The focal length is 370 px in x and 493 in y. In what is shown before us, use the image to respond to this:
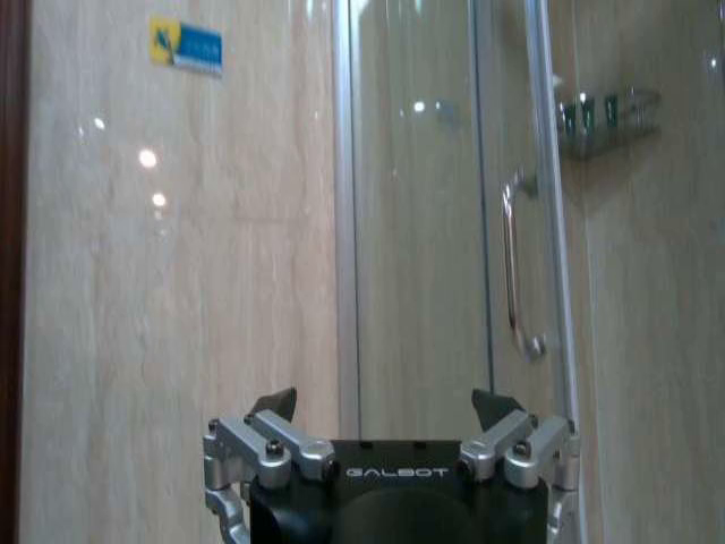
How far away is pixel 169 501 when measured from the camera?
60.3 cm

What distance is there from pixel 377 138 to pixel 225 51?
0.316m

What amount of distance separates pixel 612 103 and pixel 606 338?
1.666 feet

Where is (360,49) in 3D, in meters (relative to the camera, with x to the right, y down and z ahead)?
(-0.020, -0.357, 0.778)

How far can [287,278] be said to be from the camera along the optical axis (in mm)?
720

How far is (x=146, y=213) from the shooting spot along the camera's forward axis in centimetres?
62.2

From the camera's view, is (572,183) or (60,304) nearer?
(60,304)

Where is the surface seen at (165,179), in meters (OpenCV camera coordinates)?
(-0.356, -0.125, 0.640)

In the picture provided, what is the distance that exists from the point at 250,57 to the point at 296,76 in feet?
0.301

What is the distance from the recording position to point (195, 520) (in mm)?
617

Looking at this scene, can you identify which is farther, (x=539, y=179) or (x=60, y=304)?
(x=60, y=304)

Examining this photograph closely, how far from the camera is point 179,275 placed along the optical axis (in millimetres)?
637

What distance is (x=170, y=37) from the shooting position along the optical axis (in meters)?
0.662

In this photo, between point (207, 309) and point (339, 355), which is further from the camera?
point (339, 355)

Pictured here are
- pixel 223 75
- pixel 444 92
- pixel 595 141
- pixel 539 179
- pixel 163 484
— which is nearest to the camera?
pixel 539 179

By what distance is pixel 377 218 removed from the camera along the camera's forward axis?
706 millimetres

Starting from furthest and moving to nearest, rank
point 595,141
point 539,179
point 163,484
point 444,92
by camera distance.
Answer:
1. point 595,141
2. point 163,484
3. point 444,92
4. point 539,179

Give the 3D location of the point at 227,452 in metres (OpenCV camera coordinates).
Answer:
(-0.057, 0.052, 0.145)

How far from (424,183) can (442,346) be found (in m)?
0.188

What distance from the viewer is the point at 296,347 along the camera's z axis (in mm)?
717

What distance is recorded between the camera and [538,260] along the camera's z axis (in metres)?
0.405

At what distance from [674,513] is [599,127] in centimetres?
78.3

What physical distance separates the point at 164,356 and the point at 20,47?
0.404 meters
